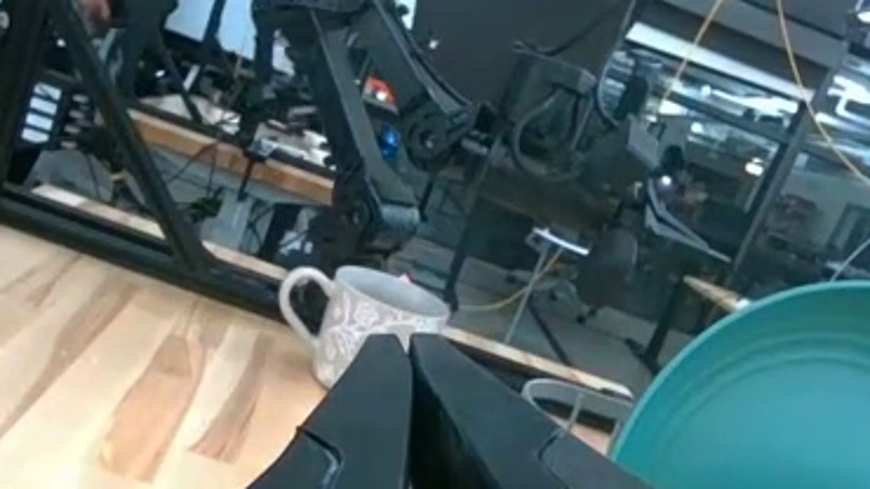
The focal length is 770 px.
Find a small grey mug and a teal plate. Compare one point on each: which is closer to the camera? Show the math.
Small grey mug: pixel (377, 304), depth ≈ 62.6 cm
Teal plate: pixel (854, 398), depth ≈ 33.4 cm
Compare the depths: 33.4 < 62.6
Closer: teal plate
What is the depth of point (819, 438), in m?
0.33
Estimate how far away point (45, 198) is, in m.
0.80
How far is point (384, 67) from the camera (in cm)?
74.0
